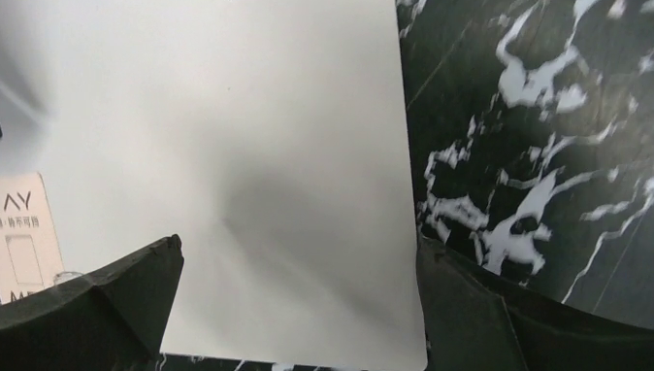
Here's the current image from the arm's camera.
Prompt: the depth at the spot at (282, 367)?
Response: Its depth is about 18.8cm.

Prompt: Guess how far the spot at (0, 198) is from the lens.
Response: About 21.3cm.

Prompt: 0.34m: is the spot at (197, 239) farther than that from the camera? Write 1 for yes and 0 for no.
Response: 0

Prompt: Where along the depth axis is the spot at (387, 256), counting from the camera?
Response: It's 15.5cm away.

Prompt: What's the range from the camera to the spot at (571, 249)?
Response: Around 13.2cm.

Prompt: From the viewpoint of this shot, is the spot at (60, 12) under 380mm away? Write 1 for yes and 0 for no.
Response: 1

